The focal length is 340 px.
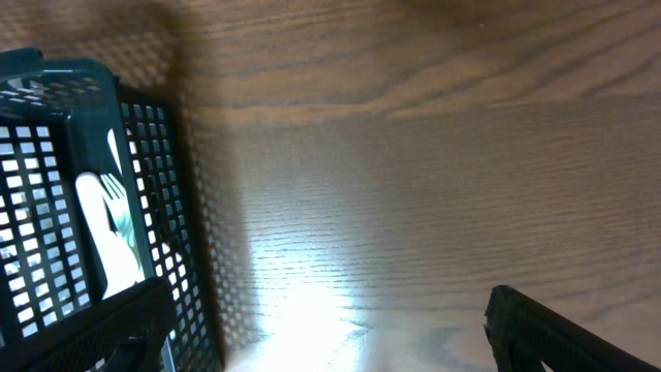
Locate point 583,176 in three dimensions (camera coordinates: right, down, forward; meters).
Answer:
(0.196, -0.007, 0.254)

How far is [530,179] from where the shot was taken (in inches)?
10.20

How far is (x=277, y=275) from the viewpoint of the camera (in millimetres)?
296

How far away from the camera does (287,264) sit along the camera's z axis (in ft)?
0.96

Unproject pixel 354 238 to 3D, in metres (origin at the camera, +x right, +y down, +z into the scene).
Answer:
(0.023, 0.045, 0.282)

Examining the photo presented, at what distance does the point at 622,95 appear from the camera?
0.24 m

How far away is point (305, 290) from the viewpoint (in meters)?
0.29

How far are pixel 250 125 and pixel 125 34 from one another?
129mm

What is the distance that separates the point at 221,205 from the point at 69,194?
0.437ft

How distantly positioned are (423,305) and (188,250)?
0.665 feet

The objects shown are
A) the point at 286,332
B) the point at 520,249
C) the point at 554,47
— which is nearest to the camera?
the point at 554,47

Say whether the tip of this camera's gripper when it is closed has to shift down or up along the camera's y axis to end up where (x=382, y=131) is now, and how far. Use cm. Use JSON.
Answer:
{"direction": "up", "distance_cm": 7.7}

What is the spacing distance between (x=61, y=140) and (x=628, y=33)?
451mm

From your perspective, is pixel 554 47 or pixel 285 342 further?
pixel 285 342

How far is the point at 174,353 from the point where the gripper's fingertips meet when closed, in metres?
0.18

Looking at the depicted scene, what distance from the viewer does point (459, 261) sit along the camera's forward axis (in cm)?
27.6

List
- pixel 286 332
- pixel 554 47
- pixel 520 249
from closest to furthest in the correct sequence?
pixel 554 47
pixel 520 249
pixel 286 332

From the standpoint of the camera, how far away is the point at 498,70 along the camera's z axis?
25.0 cm

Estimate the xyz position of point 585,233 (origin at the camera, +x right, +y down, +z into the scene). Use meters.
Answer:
(0.202, 0.038, 0.261)

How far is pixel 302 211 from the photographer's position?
0.28 m

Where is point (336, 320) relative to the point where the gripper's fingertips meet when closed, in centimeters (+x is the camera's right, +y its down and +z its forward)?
(0.8, 8.6, 20.1)

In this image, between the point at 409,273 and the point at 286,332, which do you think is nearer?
the point at 409,273

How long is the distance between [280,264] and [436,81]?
0.20 m

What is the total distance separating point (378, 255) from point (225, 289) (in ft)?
0.46

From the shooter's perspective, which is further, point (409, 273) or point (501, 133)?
point (409, 273)

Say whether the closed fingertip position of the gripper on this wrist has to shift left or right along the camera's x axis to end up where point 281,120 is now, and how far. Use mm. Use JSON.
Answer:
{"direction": "left", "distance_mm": 37}

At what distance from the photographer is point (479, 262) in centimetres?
27.4
